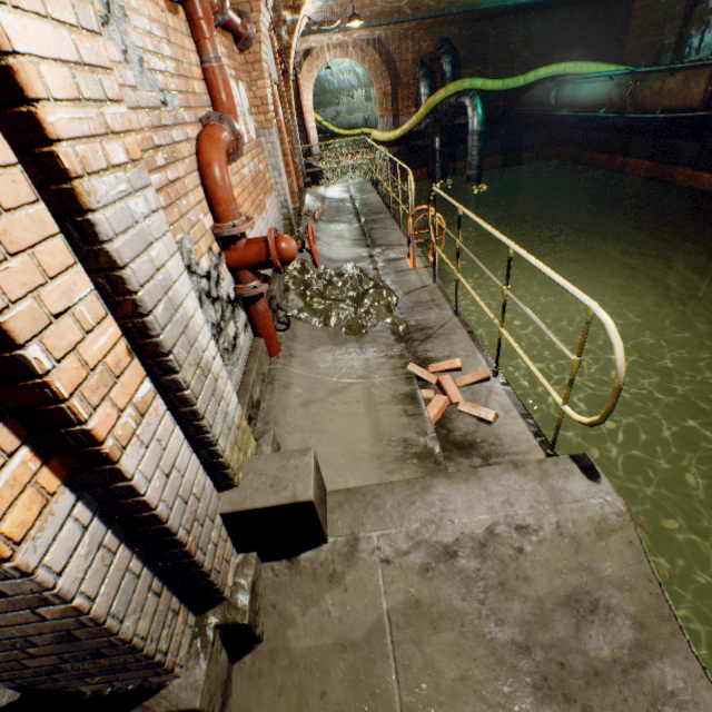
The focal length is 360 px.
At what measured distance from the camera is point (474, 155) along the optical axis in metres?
14.3

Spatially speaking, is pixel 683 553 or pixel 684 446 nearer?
pixel 683 553

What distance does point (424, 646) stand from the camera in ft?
5.99

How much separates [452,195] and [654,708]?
19237mm

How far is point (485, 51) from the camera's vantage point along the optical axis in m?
16.5

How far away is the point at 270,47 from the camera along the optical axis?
7531 mm

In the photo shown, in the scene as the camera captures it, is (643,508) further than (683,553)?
Yes

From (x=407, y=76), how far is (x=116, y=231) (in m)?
20.4

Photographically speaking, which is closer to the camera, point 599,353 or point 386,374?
point 386,374

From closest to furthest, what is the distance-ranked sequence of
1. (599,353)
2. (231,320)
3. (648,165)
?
(231,320) → (599,353) → (648,165)

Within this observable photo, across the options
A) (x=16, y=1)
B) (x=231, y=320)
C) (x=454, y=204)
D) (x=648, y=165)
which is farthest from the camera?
(x=648, y=165)

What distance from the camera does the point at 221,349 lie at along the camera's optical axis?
2496mm

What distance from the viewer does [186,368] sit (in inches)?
61.2

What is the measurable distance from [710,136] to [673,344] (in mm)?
6041

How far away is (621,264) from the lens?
46.6ft

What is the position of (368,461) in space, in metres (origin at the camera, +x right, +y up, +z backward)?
(0.10, -0.79, -2.67)

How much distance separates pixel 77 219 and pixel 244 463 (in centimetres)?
146

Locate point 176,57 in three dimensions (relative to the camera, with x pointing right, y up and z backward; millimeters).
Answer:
(-1251, 2080, -2479)

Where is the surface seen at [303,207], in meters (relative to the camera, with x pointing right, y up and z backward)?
(-1.25, 3.51, -8.42)

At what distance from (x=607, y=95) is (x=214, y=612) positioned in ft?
52.8

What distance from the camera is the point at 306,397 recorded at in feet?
10.2

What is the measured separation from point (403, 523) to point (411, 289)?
3.72 metres

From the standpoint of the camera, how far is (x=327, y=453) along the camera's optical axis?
105 inches
